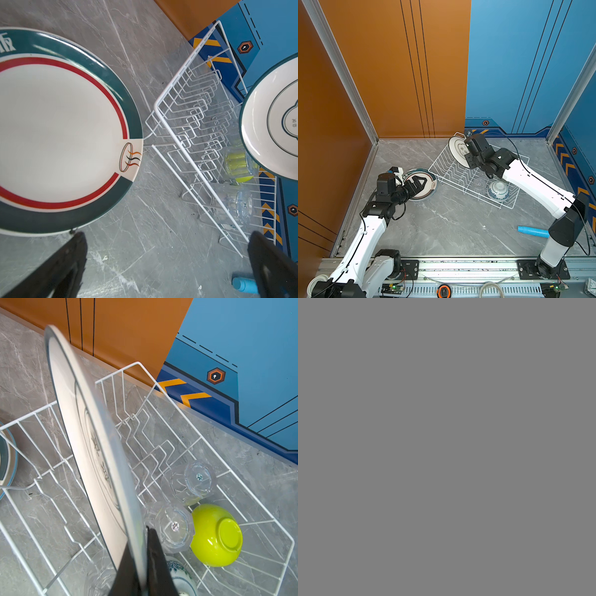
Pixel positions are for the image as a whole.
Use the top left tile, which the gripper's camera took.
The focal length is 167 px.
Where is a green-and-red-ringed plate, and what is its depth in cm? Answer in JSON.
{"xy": [40, 134], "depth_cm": 18.4}
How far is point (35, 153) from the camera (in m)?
0.179
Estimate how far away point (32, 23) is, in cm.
21.5
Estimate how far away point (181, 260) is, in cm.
33.4
